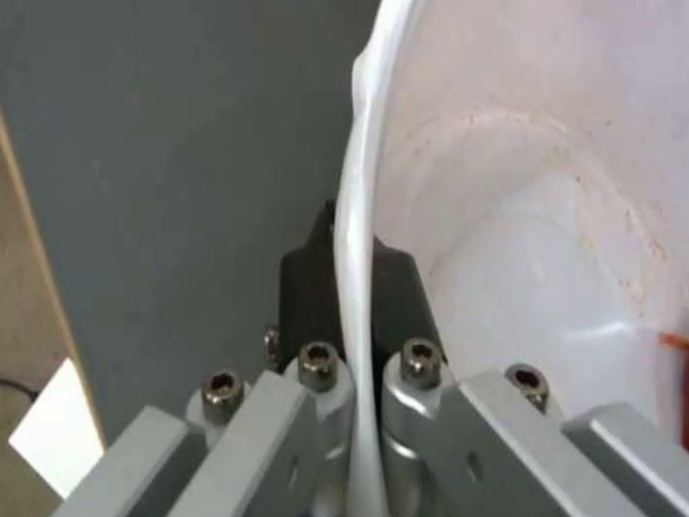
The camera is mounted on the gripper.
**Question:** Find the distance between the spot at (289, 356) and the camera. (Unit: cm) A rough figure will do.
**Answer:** Close to 10 centimeters.

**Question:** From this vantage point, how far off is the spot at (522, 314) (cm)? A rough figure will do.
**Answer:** 19 centimeters from the camera.

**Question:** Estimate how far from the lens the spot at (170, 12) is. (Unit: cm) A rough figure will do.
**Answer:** About 23 centimeters.

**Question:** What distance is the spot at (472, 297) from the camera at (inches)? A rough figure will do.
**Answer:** Roughly 7 inches.

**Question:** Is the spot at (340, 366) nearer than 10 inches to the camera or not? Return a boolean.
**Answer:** true

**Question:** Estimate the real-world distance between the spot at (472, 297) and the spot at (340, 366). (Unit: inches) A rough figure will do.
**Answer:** roughly 4 inches

